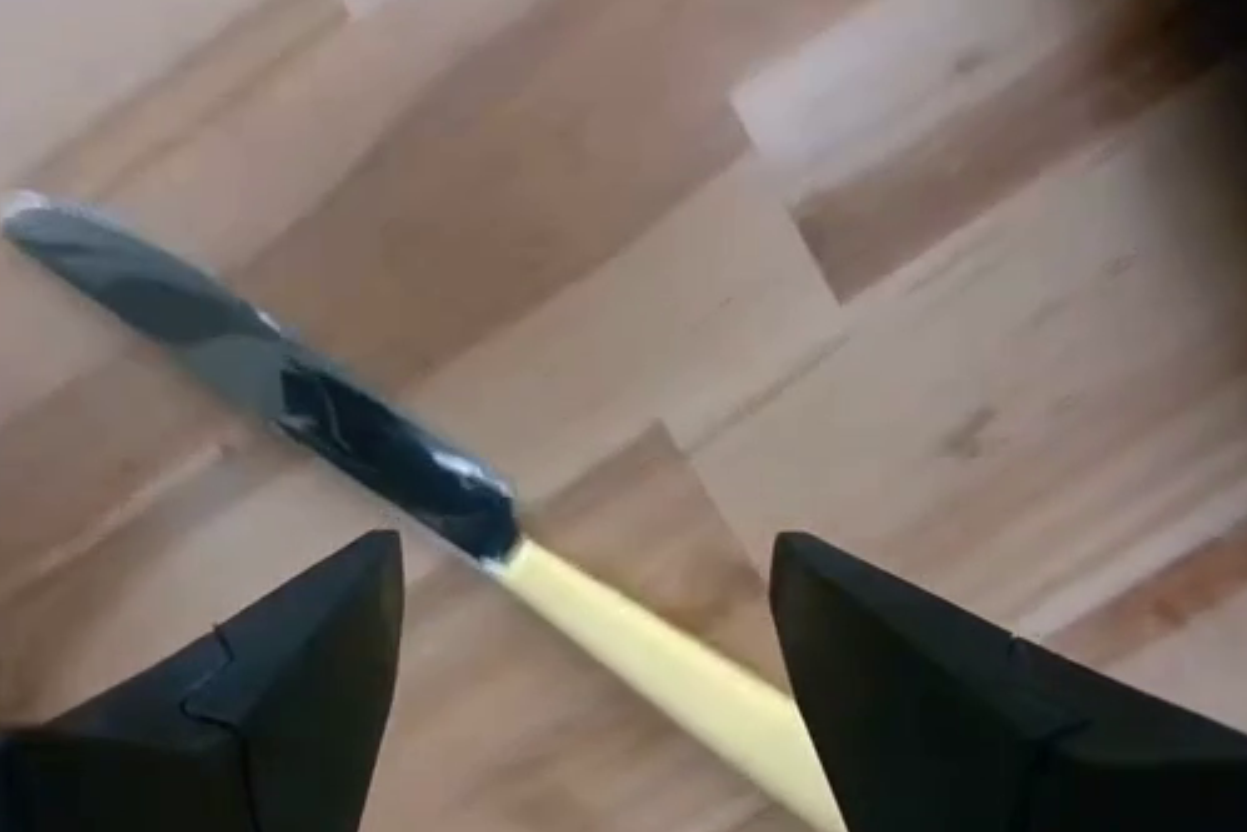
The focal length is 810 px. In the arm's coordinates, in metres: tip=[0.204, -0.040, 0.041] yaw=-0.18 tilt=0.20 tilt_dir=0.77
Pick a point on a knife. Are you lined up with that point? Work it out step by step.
Knife: at (396, 493)
Spot straight below the gripper: (549, 485)
Error right in the picture: about -0.029 m
Error up in the picture: about 0.000 m
Picture right, in the arm's axes = (cos(yaw), sin(yaw)) = (cos(-0.18), sin(-0.18)) = (0.984, -0.179)
Picture up, in the arm's axes = (-sin(yaw), cos(yaw)) = (0.179, 0.984)
Move = error right * picture right + error up * picture up = -0.029 * (0.984, -0.179) + 0.000 * (0.179, 0.984) = (-0.029, 0.005) m
Target = tip + move = (0.204, -0.040) + (-0.029, 0.005) = (0.175, -0.035) m
Distance to move = sqrt((-0.029)^2 + 0.005^2) = 0.029 m
Lined up (within 0.02 m)? 0.029 >= 0.02, so no
